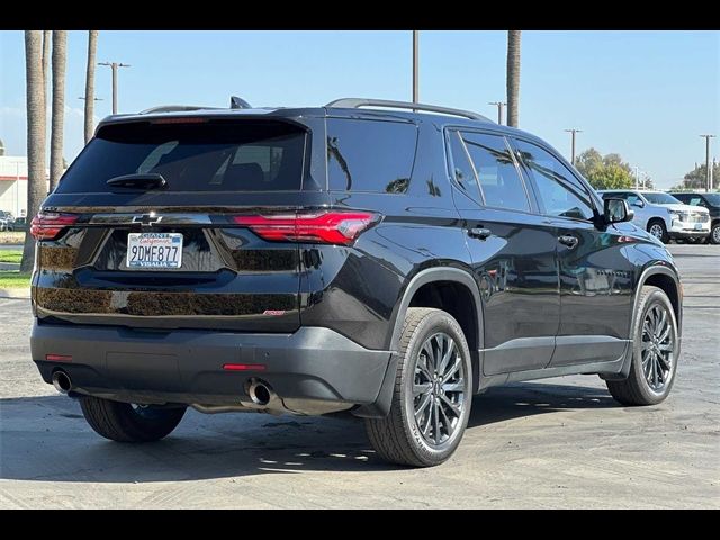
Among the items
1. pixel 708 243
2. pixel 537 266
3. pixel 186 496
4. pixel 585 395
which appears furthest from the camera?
pixel 708 243

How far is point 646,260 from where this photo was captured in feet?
29.8

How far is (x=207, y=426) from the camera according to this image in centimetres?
836

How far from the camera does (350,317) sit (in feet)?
20.4

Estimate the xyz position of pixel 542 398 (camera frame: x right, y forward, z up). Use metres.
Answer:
(1.40, 9.65, -0.99)

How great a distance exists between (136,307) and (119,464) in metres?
1.15

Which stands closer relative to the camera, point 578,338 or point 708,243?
point 578,338

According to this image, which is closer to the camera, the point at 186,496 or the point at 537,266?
the point at 186,496

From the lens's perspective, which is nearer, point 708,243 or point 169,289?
point 169,289

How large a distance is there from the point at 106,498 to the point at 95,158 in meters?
1.93

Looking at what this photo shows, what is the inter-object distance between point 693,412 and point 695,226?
3231 cm

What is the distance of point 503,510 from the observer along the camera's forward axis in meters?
5.82

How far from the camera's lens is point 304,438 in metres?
7.92

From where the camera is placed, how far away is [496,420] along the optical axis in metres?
8.64

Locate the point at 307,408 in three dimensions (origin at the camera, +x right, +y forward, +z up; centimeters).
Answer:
(-26, 625, -69)

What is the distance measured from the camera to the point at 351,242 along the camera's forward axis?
6215mm

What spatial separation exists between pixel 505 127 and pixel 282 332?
2580 millimetres

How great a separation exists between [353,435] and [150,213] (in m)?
2.37

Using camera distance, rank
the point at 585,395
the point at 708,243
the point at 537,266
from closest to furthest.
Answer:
the point at 537,266
the point at 585,395
the point at 708,243

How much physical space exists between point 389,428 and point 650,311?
128 inches

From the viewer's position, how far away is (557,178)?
843 centimetres

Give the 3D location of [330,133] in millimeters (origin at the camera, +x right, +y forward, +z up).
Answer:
(-154, 6473, 704)

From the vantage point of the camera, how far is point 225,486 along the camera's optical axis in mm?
6387
